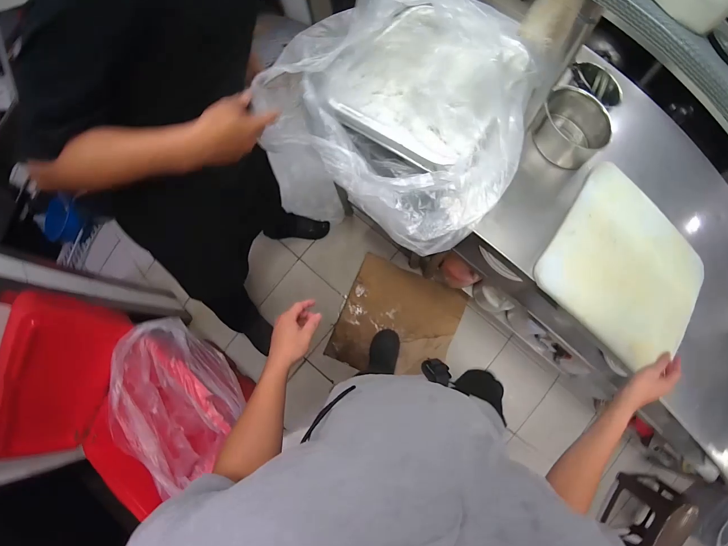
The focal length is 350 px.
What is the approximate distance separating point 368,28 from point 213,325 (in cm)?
163.9

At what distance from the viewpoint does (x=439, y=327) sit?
4.506 ft

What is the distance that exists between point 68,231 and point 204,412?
159.2cm

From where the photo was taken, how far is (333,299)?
1454 mm

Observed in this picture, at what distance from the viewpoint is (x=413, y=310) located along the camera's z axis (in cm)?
139.7

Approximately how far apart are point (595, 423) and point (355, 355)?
1.054 metres

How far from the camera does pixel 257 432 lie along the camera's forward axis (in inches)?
16.68

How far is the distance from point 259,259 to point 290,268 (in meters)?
0.157

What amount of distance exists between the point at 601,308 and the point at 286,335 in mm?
566

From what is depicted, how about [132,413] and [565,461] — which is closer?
[565,461]

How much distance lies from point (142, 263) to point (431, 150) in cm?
164.8

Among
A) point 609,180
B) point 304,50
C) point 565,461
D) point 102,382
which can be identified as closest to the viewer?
point 565,461

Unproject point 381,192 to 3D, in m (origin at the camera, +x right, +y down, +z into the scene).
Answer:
(0.029, -0.139, 0.591)

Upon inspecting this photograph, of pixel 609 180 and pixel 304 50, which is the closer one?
pixel 609 180

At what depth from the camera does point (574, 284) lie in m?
0.550

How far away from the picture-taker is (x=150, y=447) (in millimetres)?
911

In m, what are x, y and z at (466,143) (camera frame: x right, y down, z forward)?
(0.188, -0.242, 0.597)

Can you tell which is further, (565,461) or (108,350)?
(108,350)

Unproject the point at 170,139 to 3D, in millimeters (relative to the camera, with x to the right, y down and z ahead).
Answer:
(-245, -164, 365)

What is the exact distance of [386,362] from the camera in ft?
4.405

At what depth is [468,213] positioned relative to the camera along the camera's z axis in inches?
22.52

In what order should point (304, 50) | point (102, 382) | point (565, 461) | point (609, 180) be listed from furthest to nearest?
1. point (102, 382)
2. point (304, 50)
3. point (609, 180)
4. point (565, 461)

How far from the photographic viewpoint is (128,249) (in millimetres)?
1613
